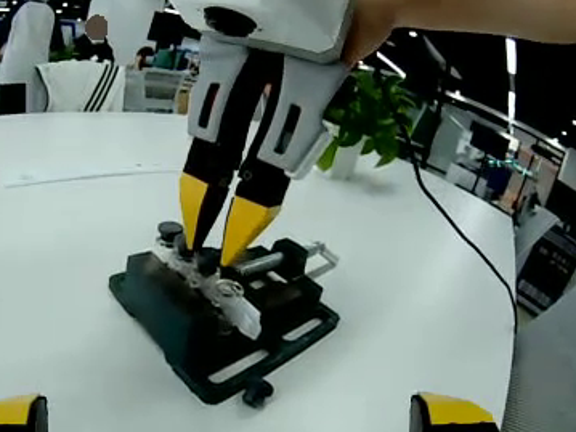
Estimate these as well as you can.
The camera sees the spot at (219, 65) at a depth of 18.0 centimeters.
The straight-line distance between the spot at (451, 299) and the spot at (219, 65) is 40.8 centimeters.
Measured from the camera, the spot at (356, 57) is 17.0 centimeters away.
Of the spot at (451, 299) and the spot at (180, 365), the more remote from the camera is the spot at (451, 299).
